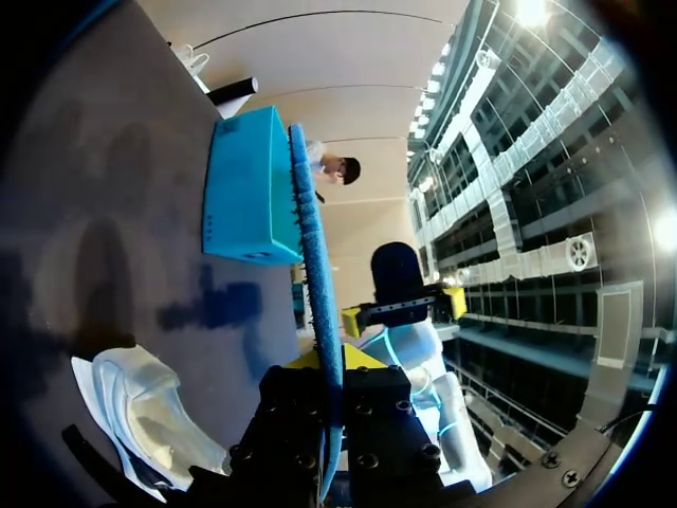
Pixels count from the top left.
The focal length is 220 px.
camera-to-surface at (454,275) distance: 545 cm
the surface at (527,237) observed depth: 316 cm
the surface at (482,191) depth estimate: 388 cm
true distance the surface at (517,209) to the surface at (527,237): 61 cm
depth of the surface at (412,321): 28 cm
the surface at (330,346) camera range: 6 cm
